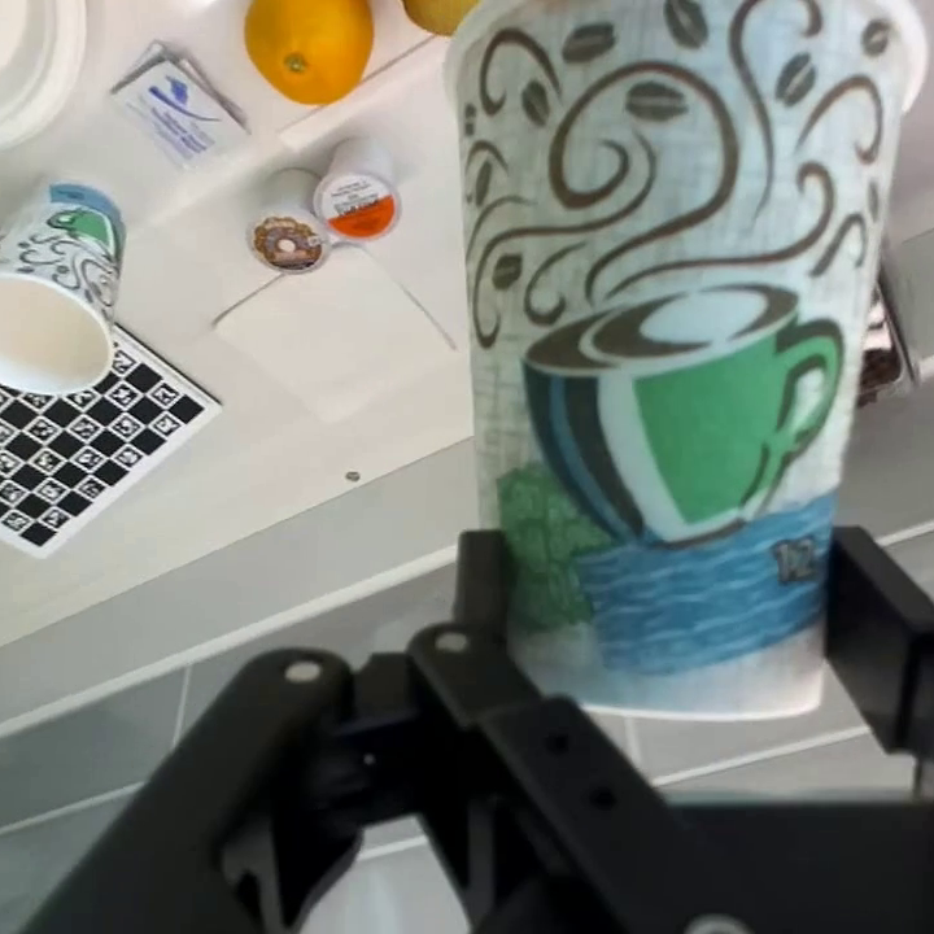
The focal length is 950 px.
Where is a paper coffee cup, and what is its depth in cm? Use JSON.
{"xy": [679, 125], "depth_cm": 12.5}
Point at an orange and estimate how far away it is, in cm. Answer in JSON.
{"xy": [287, 43], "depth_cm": 46.8}
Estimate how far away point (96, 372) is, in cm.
55.9
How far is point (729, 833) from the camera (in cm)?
8.9
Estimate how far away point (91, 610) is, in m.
0.953
